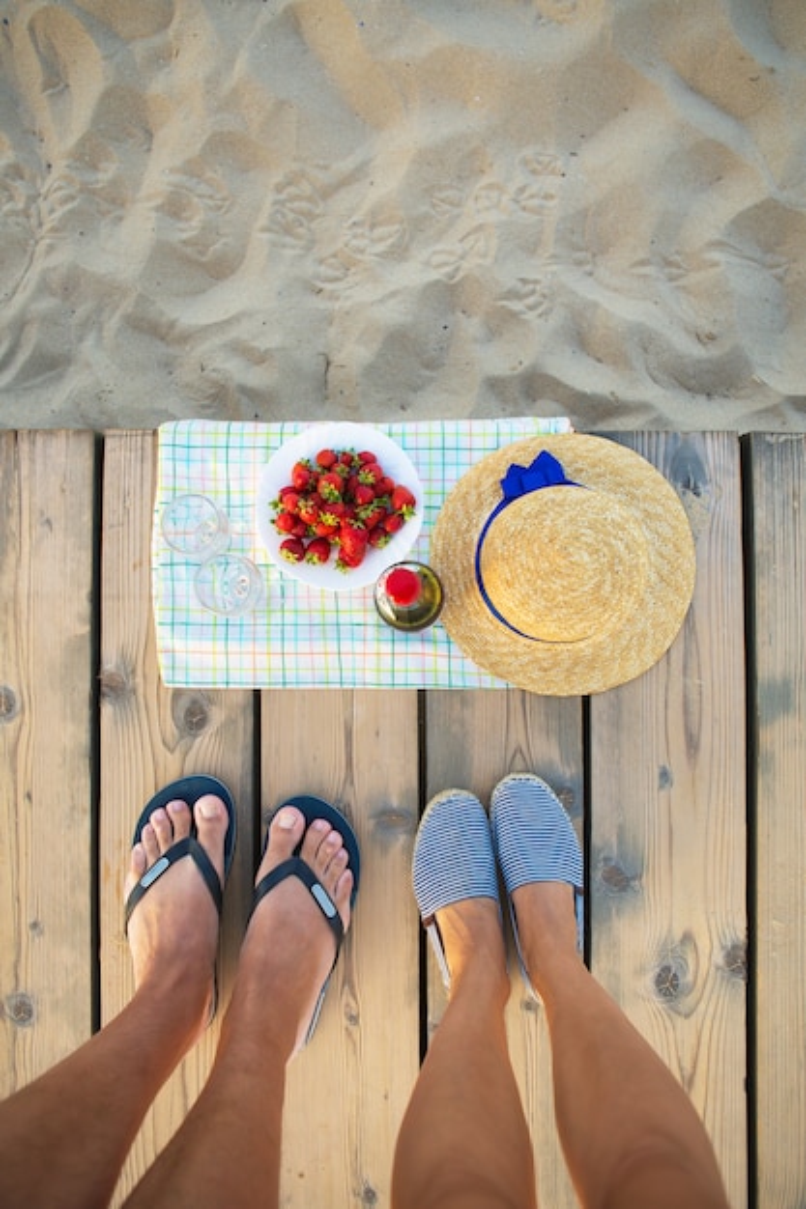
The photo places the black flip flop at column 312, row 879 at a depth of 1.26 meters.
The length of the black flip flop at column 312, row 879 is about 0.32 meters.
